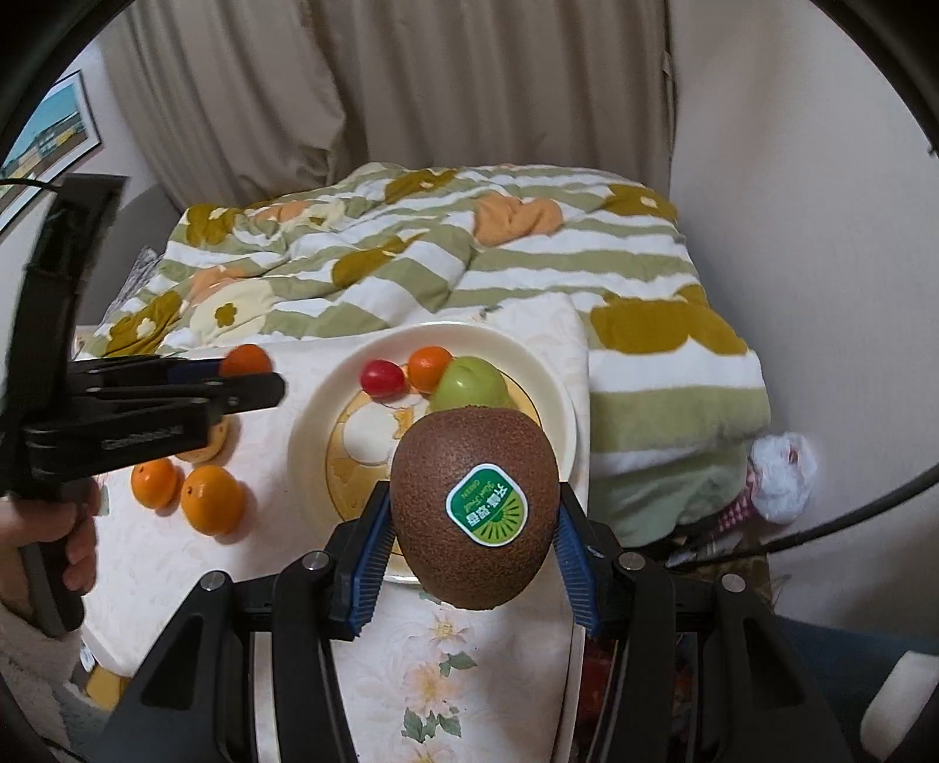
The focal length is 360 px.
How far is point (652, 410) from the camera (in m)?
0.391
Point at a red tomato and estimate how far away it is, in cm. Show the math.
Location: (382, 377)
Edges: (360, 384), (404, 372)
Size in pixels = √((404 − 360)² + (384 − 372)²) = 46 px
Actual size ≈ 3.6 cm
Depth = focal length × actual size ÷ size in pixels = 360 × 3.6 ÷ 46 = 28.2 cm
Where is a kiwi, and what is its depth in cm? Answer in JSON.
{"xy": [474, 475], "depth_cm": 9.2}
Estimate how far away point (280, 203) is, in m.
0.979
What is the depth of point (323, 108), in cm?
83.8
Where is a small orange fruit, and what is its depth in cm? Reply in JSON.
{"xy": [213, 499], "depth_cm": 21.4}
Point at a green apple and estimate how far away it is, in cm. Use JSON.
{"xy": [470, 380], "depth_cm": 22.6}
